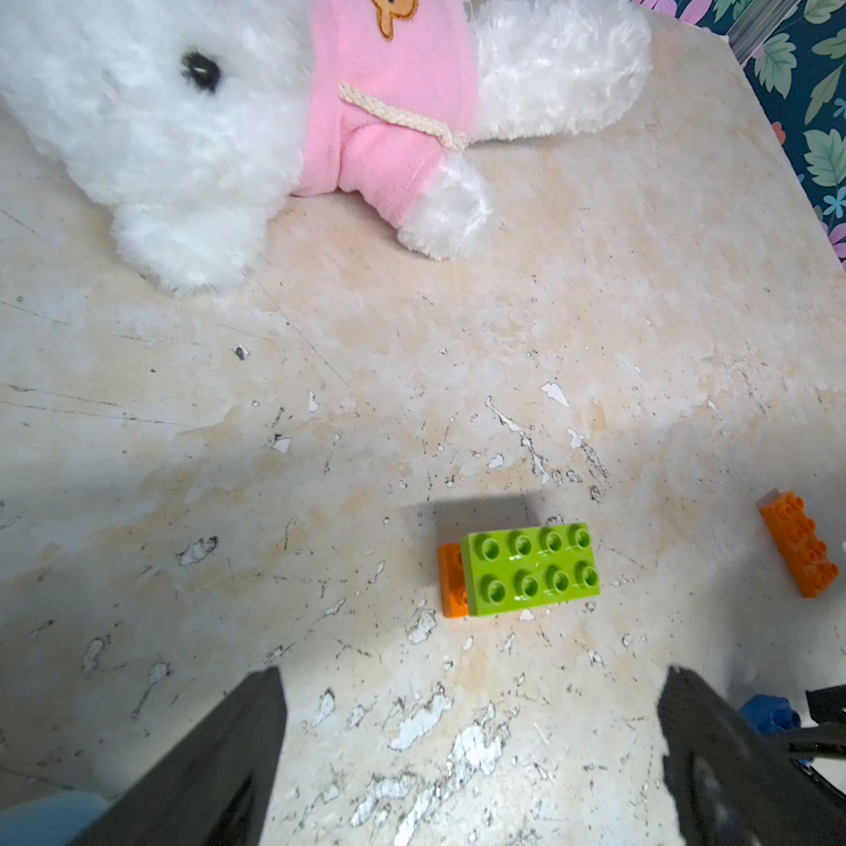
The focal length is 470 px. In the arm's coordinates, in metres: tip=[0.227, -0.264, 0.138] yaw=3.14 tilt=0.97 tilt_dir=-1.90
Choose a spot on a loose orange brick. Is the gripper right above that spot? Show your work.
Loose orange brick: at (798, 546)
Going straight down, the gripper lands at: (353, 675)
Error right in the picture: about 0.304 m
Error up in the picture: about 0.071 m
Picture right, in the arm's axes = (cos(yaw), sin(yaw)) = (cos(3.14), sin(3.14)) = (-1.000, 0.002)
Picture up, in the arm's axes = (-sin(yaw), cos(yaw)) = (-0.002, -1.000)
Move = error right * picture right + error up * picture up = 0.304 * (-1.000, 0.002) + 0.071 * (-0.002, -1.000) = (-0.304, -0.070) m
Target = tip + move = (0.227, -0.264) + (-0.304, -0.070) = (-0.077, -0.334) m
Distance to move = sqrt((-0.304)^2 + (-0.070)^2) = 0.312 m
Lined up (within 0.02 m)? 0.312 >= 0.02, so no
